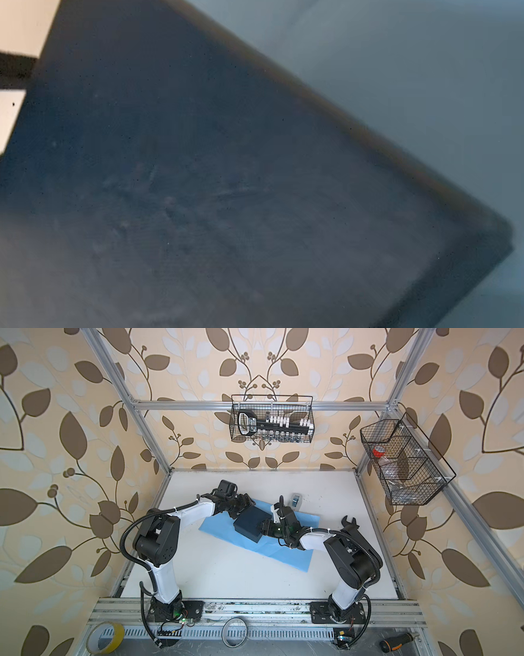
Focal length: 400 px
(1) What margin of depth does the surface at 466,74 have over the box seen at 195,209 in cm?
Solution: 4.8 cm.
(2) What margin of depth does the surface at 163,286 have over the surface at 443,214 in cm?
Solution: 2.3 cm.
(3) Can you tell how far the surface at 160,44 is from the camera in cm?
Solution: 9.7 cm.
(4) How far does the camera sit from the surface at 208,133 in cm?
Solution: 8.4 cm.
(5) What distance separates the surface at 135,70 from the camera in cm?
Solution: 10.0 cm.
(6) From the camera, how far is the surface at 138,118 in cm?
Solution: 9.7 cm.
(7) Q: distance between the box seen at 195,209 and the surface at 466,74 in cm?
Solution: 9.0 cm.
